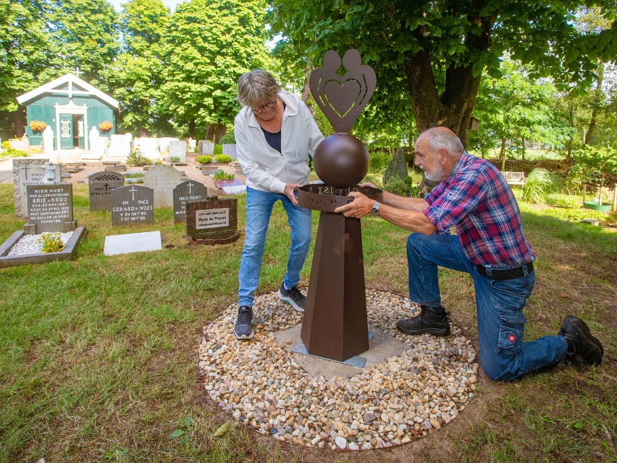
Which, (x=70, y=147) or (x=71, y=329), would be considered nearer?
(x=71, y=329)

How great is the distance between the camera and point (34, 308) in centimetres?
380

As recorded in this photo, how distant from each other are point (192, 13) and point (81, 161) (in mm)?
13121

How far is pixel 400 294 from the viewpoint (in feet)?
14.3

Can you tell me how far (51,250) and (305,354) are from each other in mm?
4246

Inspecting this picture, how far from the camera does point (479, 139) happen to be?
17.4 meters

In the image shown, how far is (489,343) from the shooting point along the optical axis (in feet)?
8.84

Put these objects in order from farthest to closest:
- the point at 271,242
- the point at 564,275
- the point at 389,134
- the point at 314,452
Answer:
the point at 389,134, the point at 271,242, the point at 564,275, the point at 314,452

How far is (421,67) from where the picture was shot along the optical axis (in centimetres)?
746

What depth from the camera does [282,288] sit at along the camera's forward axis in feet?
13.3

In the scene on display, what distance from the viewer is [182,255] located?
5.57m

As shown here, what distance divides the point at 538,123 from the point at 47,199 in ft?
64.5

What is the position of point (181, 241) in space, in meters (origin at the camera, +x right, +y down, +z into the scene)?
(-2.03, 0.16, 6.35)

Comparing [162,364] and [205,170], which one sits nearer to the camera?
[162,364]

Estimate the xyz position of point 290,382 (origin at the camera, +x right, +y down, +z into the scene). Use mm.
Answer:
(-121, 1044, 2728)

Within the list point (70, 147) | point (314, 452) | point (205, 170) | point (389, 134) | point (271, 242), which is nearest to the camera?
point (314, 452)

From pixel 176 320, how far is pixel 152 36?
4113 centimetres

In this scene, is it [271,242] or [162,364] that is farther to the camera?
[271,242]

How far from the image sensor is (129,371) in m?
2.86

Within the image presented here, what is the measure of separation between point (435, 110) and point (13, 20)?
116ft

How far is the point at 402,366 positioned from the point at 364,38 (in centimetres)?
550

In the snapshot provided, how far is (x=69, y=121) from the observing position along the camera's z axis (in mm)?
25286

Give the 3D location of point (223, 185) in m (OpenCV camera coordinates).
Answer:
(-2.58, -1.39, 12.05)
